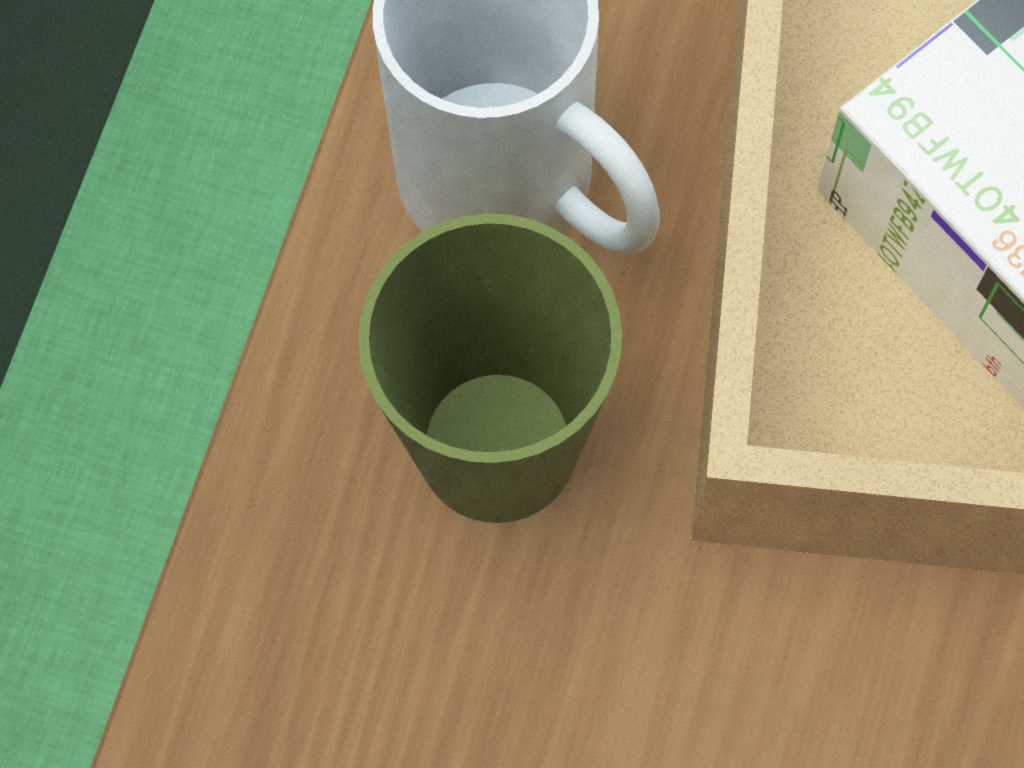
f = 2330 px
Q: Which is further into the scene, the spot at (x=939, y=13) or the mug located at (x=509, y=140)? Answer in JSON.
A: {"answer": "spot at (x=939, y=13)"}
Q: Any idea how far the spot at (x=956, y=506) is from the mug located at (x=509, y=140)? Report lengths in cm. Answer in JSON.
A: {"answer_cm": 16.8}
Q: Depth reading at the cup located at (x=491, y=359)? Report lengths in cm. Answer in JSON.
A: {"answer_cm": 74.8}
